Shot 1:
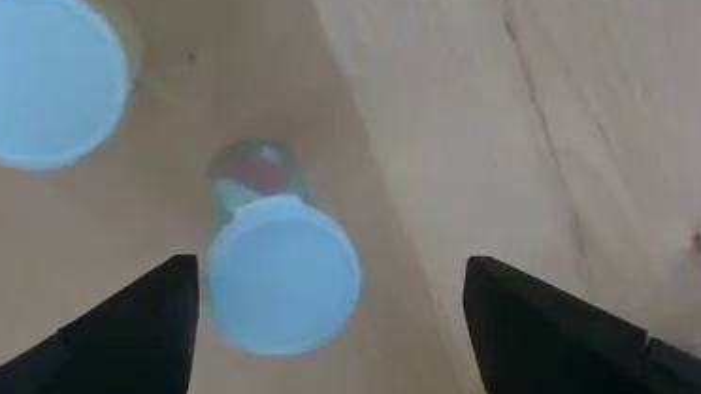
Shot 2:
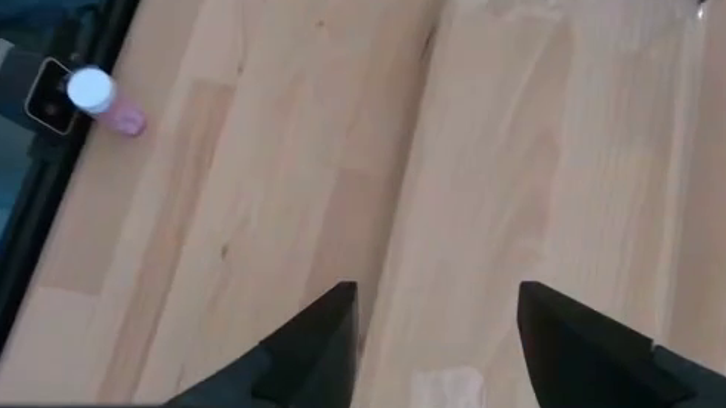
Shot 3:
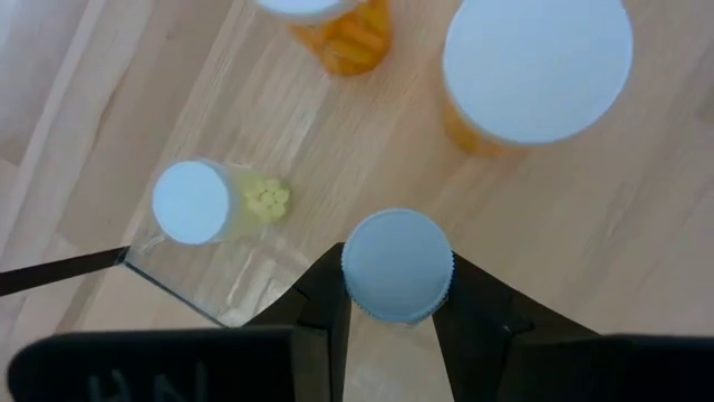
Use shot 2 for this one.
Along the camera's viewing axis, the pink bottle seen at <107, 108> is 0.325 metres out.
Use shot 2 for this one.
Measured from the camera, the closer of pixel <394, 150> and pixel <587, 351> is pixel <587, 351>.
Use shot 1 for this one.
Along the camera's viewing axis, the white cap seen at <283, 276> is 0.099 metres out.
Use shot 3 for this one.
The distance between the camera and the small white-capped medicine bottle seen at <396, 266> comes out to 0.086 metres.
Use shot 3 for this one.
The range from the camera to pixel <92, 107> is 0.238 metres.
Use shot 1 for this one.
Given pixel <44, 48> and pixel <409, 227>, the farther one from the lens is pixel <409, 227>.
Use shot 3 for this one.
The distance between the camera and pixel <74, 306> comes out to 0.246 metres.
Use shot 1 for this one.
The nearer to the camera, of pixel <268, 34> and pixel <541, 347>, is pixel <541, 347>.
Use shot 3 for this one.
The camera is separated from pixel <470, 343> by 0.080 metres.
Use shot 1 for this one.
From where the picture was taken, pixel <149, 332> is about 0.073 metres away.
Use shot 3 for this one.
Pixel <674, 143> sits 0.183 metres from the camera.
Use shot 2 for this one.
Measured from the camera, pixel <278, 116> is 0.382 metres away.
